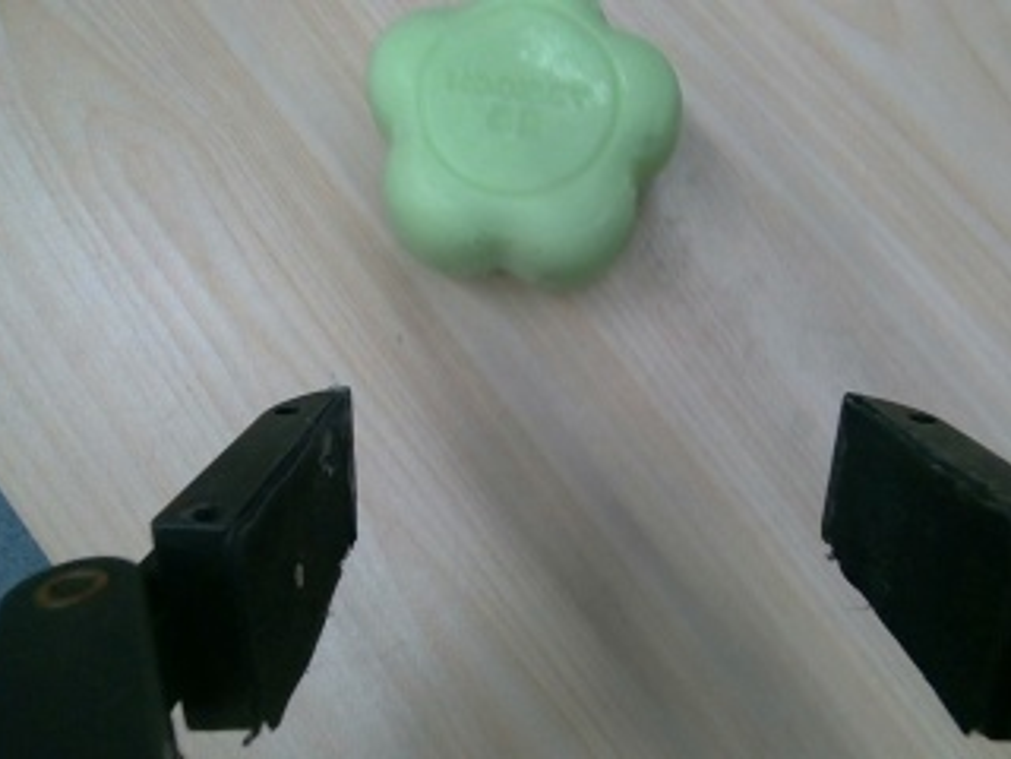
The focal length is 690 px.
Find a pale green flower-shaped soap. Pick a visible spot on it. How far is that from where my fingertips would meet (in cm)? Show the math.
Where the fingertips would meet: at (577, 419), depth ≈ 11.2 cm
Pale green flower-shaped soap: at (526, 102), depth ≈ 12.9 cm
Forward = object depth - fingertip depth = 12.9 - 11.2 = 1.7 cm
Right of the fingertips ≈ -0.8 cm
Down from the fingertips ≈ -5.9 cm
Straight-line distance = sqrt(forward^2 + right^2 + down^2) = sqrt(1.7^2 + (-0.8)^2 + (-5.9)^2) = 6.2 cm
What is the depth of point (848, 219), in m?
0.162
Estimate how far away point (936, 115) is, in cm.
16.4
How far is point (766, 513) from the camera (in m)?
0.157
